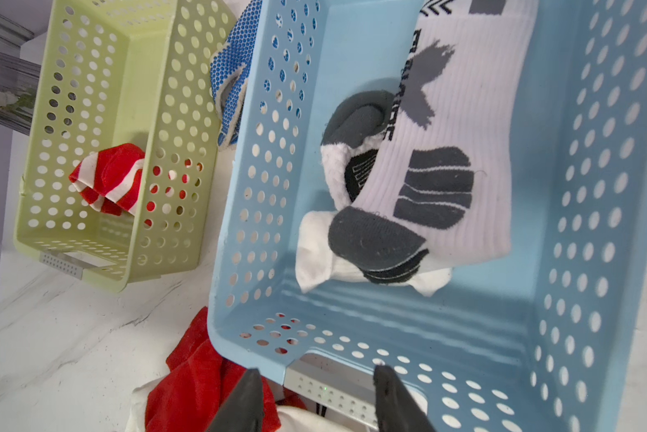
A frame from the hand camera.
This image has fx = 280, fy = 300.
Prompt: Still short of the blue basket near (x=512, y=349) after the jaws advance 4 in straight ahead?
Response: No

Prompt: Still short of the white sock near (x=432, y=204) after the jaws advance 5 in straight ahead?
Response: No

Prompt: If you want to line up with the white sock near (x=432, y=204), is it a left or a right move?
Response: Confirmed: right.

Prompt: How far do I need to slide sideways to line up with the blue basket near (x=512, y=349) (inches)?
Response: Roughly 5.3 in right for the blue basket near (x=512, y=349).

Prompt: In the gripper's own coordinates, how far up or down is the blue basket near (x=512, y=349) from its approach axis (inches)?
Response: The up/down move of the end effector in its own frame that lines it up with the blue basket near (x=512, y=349) is 2.8 in down.

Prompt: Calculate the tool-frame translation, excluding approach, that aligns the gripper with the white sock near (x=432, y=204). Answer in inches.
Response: To center the white sock near (x=432, y=204) on the tool axis, the gripper moves 2.6 in right and 1.0 in up.

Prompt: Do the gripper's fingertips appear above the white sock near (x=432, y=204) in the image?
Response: No.

